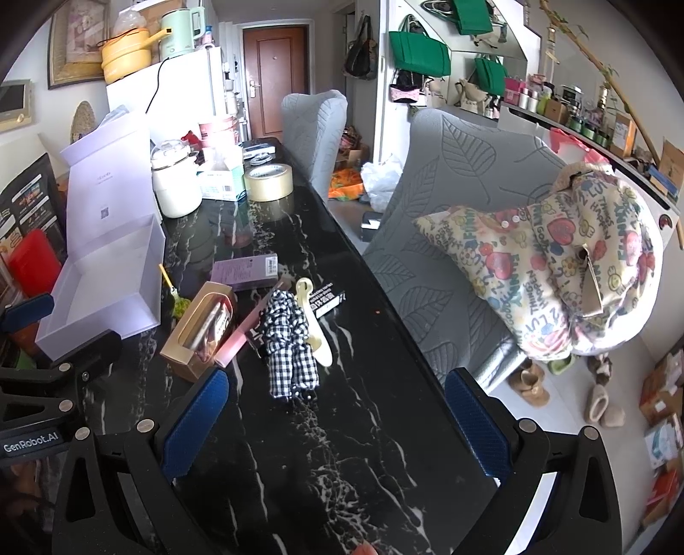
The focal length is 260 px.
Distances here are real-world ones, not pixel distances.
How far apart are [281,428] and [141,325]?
0.221m

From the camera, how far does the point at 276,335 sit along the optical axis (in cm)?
21.2

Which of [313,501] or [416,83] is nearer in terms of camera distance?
[313,501]

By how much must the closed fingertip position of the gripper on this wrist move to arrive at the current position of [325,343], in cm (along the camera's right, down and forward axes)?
(-1.1, 1.3, 12.1)

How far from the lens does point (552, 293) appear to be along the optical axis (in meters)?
0.217

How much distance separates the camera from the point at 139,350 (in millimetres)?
251

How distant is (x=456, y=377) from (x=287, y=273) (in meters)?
0.282

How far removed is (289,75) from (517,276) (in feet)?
13.297

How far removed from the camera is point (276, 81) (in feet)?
9.091

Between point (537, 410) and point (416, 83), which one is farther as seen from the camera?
point (416, 83)

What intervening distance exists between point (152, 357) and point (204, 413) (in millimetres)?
233

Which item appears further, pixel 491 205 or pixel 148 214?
pixel 148 214

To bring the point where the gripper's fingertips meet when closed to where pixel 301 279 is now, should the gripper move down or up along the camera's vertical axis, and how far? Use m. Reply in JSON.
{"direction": "up", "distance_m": 0.050}

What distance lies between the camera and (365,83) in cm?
170.8

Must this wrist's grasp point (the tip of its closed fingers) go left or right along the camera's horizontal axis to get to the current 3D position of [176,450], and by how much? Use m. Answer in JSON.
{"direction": "left", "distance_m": 0.051}

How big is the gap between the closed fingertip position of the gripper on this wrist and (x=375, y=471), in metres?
0.127

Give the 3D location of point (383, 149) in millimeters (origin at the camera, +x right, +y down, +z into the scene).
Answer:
(365, -1116, 1830)

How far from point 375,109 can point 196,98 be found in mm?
1473

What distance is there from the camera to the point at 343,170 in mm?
2097

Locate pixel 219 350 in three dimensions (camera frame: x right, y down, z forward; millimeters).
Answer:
(-119, 60, 246)

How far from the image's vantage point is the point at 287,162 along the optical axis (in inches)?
26.87

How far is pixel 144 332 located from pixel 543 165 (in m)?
0.611

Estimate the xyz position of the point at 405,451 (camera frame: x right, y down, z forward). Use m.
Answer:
(0.059, 0.137, 0.190)

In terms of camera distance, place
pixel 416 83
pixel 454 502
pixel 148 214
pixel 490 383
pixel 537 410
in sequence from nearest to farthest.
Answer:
pixel 454 502 → pixel 490 383 → pixel 148 214 → pixel 537 410 → pixel 416 83

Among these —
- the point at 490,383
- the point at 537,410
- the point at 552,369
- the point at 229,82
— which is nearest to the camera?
the point at 490,383

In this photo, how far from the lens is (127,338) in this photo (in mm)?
260

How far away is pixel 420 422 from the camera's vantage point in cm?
20.9
